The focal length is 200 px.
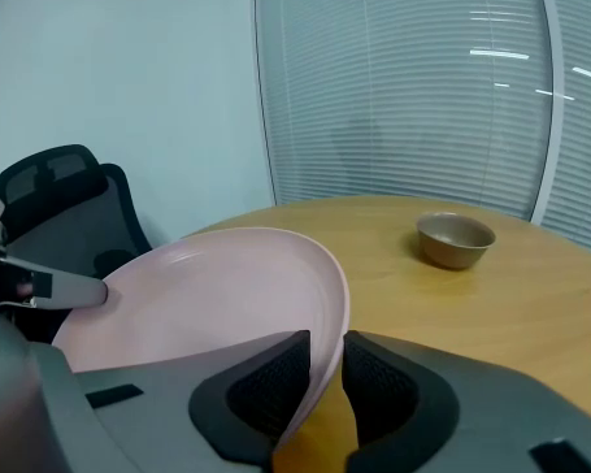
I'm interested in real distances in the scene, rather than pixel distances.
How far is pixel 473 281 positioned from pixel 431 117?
1.546ft

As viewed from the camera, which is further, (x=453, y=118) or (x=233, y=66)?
(x=233, y=66)

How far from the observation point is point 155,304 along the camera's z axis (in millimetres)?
187

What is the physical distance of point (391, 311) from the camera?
17.1 cm

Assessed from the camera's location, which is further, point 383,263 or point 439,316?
point 383,263

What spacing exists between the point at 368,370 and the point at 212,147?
1.071 meters

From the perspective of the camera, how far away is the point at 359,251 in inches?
10.62

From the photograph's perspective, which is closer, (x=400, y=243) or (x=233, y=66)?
(x=400, y=243)

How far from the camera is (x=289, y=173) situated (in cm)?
88.2

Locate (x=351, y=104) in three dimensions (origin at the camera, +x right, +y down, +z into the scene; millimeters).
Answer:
(169, -435, 549)

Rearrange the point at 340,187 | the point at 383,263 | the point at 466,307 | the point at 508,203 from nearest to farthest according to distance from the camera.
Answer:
the point at 466,307
the point at 383,263
the point at 508,203
the point at 340,187

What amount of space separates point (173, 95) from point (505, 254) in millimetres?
1216

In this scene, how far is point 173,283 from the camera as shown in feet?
0.642

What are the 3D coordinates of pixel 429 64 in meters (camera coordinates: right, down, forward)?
(0.333, -0.466, 0.338)

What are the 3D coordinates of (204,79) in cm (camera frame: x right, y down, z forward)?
(-46.1, -72.8, 76.6)

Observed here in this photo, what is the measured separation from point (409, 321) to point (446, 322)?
0.037 metres

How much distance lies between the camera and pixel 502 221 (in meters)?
0.281

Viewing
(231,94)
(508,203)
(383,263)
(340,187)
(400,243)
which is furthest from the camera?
(231,94)

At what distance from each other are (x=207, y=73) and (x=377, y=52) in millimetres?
782

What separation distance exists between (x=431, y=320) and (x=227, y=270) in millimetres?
205

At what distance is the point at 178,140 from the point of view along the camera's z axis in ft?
2.648

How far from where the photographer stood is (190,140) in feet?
2.750

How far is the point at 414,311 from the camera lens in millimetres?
164
